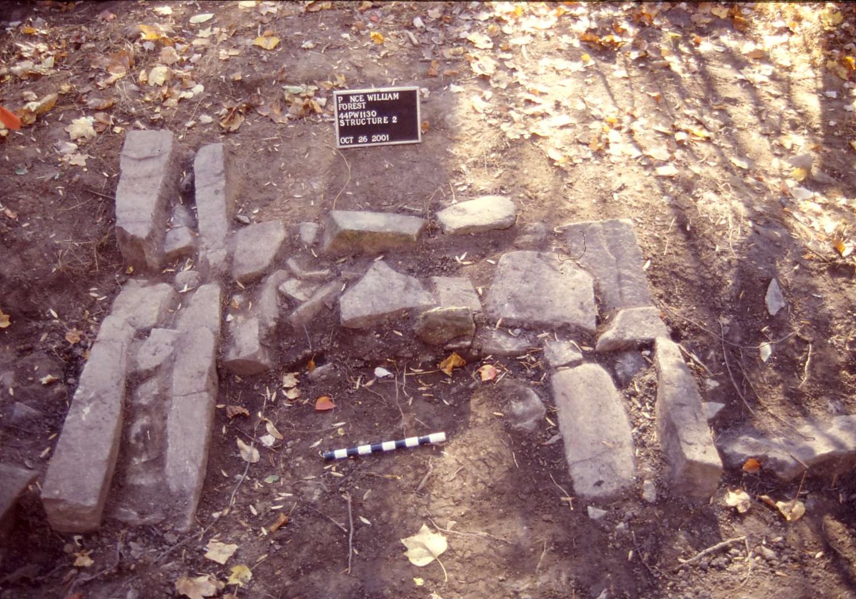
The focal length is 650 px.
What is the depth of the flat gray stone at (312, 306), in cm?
324.0
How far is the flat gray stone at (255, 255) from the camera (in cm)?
346.9
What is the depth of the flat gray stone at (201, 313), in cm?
326.2
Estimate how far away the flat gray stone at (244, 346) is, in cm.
312.7
